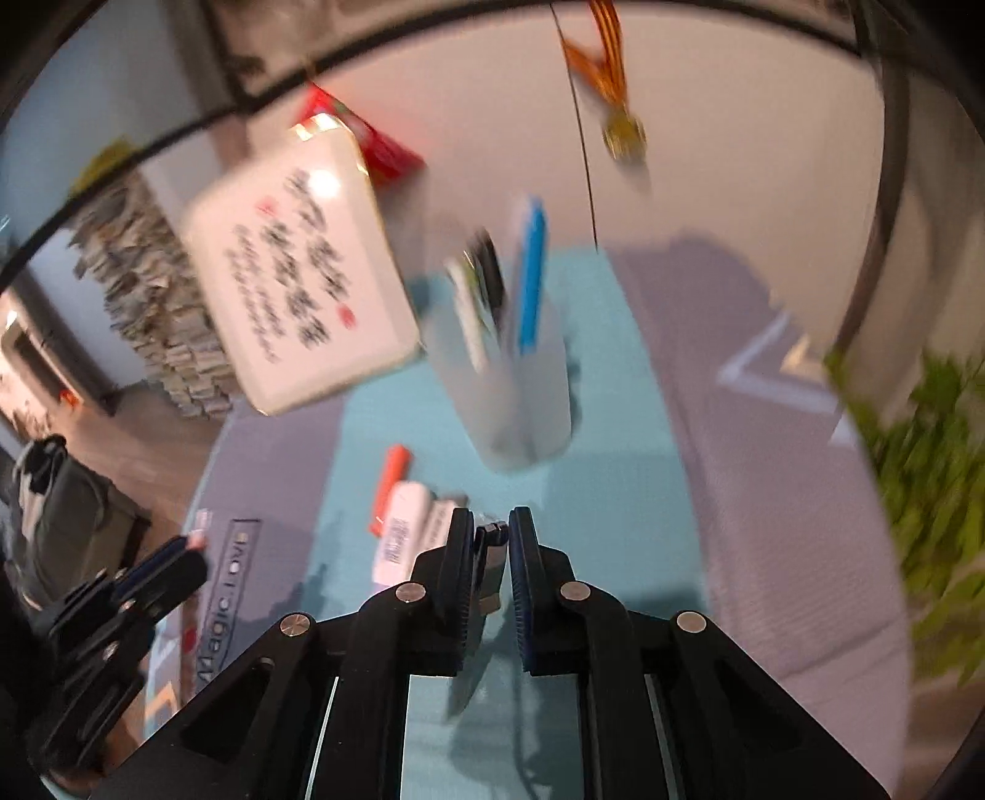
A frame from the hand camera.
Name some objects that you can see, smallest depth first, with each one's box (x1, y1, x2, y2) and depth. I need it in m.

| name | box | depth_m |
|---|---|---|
| blue pen | [518, 199, 547, 355] | 0.178 |
| translucent plastic pen cup | [421, 298, 571, 472] | 0.197 |
| black pen | [473, 230, 505, 330] | 0.200 |
| white pen | [445, 258, 488, 373] | 0.206 |
| white eraser | [372, 481, 432, 587] | 0.222 |
| white calligraphy sign | [185, 117, 419, 414] | 0.297 |
| gold medal | [603, 108, 646, 163] | 0.377 |
| red packet | [298, 82, 424, 188] | 0.419 |

